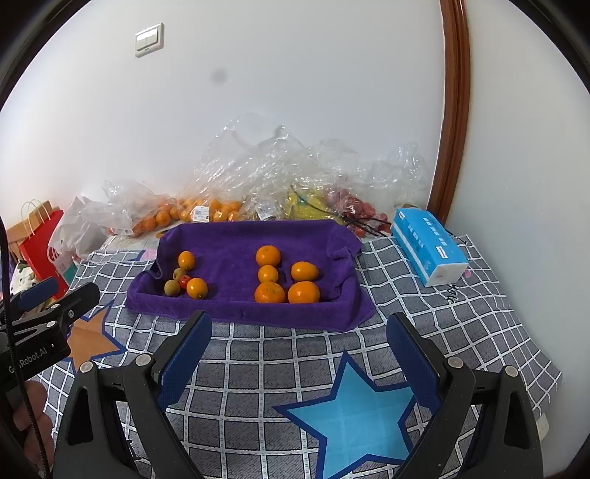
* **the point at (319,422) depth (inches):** 7.4
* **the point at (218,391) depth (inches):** 8.5
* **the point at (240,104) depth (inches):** 17.3
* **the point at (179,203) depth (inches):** 20.2
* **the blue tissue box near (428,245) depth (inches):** 13.0
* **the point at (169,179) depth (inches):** 21.1
